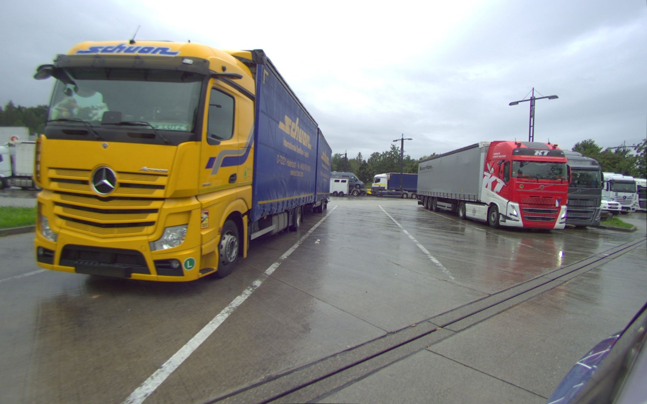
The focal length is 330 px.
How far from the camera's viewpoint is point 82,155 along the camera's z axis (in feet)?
14.4

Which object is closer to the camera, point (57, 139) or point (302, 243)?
point (57, 139)

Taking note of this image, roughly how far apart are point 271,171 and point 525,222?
11570mm

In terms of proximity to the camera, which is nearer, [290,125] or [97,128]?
[97,128]

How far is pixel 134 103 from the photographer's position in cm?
578

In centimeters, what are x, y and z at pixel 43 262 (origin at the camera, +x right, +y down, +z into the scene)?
(-379, 85, 460)

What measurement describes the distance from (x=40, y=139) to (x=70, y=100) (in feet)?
2.15

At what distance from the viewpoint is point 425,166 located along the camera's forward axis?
27.8m

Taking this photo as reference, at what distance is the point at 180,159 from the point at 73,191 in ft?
5.01

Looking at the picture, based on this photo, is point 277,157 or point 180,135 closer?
point 180,135

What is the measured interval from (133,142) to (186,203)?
996mm

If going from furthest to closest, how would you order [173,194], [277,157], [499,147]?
[499,147] > [277,157] > [173,194]

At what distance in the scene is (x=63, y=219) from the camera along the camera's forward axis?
14.8 feet

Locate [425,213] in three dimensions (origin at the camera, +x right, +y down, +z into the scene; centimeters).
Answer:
(691, 96, 2177)

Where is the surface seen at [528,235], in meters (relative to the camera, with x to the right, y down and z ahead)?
(8.53, 1.47, 13.61)

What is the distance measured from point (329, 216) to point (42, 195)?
12.6m

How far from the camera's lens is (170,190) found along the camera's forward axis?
430 cm

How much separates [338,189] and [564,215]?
35.1 m

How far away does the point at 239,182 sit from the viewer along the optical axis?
18.7 feet

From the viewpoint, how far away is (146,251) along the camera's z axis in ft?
14.2

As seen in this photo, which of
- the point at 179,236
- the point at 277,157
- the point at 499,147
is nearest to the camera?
the point at 179,236

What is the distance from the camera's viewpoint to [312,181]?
13.3m

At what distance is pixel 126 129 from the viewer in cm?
429
